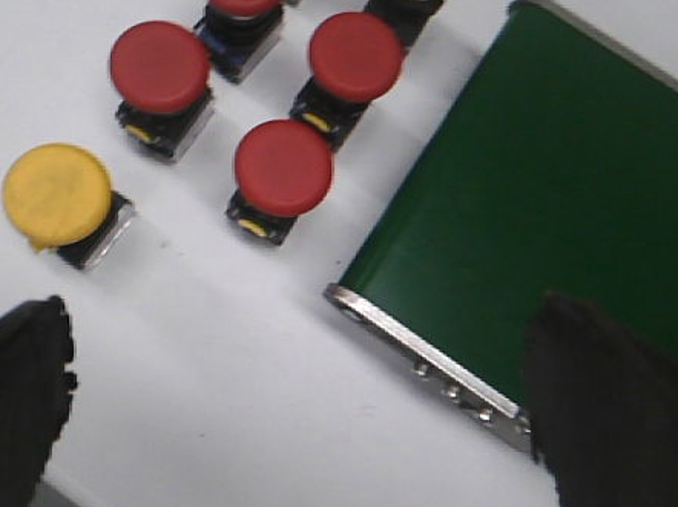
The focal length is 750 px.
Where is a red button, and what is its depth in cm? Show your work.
Pixel: (283, 163)
Edges: (235, 168), (332, 168)
Apparent size = 332 - 235 = 97 px
True size ≈ 3.7 cm
Depth = focal length * true size / apparent size = 750 * 3.7 / 97 = 28.6 cm
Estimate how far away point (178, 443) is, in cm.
32.7
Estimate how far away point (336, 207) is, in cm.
36.2
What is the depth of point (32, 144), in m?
0.352
